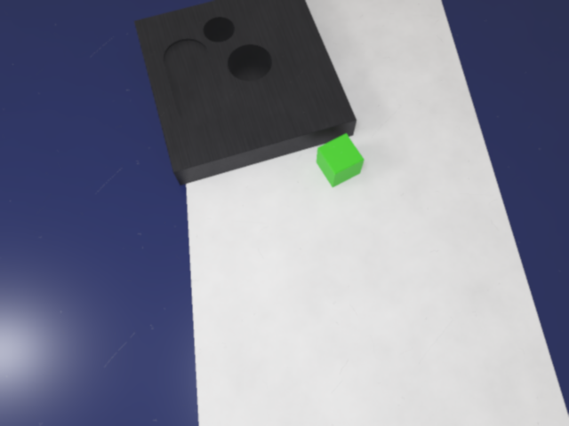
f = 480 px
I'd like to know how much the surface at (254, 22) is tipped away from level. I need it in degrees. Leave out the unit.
0

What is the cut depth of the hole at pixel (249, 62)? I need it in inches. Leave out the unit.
1

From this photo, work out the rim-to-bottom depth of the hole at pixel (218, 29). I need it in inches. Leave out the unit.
1

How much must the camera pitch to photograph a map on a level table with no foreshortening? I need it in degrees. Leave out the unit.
21

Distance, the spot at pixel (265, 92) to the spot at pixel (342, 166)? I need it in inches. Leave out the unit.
5

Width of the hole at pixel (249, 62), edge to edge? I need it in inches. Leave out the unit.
2

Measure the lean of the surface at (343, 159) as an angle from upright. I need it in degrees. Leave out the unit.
90

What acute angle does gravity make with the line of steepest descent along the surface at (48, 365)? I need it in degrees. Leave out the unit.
90

